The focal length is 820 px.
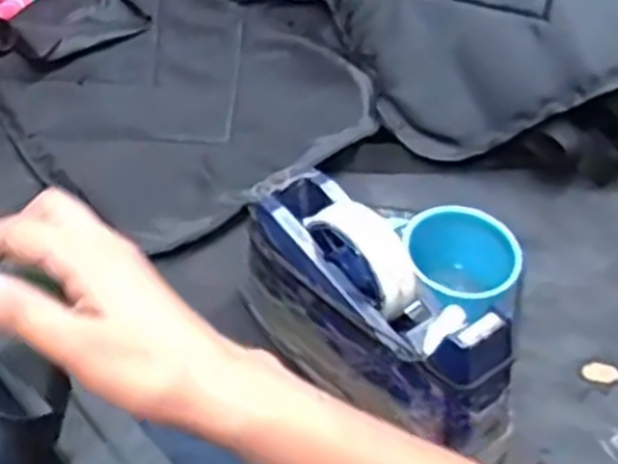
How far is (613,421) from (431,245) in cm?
16.0

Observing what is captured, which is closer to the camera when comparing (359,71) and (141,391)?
(141,391)

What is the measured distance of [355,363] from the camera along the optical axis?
0.568 meters

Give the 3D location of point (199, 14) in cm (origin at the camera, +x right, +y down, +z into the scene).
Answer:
(-12.2, -24.3, 89.6)

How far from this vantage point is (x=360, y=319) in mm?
550

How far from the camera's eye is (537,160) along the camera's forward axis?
0.767 meters

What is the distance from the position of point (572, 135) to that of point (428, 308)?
10.88 inches

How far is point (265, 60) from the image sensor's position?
82.8cm

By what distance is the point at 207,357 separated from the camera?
1.104 feet

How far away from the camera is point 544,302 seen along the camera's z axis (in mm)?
675

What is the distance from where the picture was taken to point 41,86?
2.805ft

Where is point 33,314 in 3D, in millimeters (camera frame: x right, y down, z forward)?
(-111, 34, 320)

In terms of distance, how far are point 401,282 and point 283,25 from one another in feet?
1.301

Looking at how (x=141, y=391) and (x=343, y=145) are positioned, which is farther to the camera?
(x=343, y=145)

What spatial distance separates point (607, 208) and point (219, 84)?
0.358 metres

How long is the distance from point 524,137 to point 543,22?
10.0 centimetres

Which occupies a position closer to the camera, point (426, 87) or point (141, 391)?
point (141, 391)

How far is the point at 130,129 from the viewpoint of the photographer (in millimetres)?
785

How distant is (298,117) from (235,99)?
0.068 meters

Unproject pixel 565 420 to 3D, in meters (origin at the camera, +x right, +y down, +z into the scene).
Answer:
(0.162, 0.122, 0.610)

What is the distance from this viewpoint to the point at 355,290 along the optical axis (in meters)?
0.556
